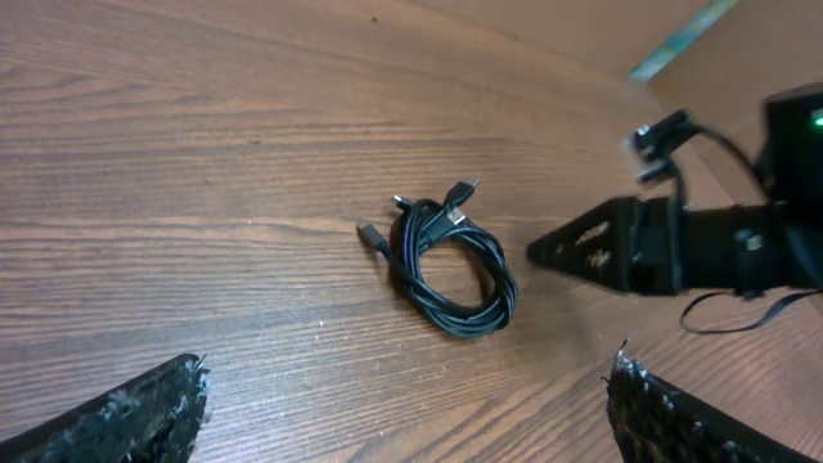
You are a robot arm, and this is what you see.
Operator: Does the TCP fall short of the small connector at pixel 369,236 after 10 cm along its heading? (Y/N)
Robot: Y.
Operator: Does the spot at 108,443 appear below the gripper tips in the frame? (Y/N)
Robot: Y.
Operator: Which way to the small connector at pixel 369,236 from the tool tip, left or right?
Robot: Left.
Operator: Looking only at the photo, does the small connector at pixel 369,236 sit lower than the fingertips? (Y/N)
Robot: N.
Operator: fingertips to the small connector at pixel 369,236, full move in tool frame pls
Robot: 3.4 cm to the left, 7.9 cm down, 23.1 cm forward.
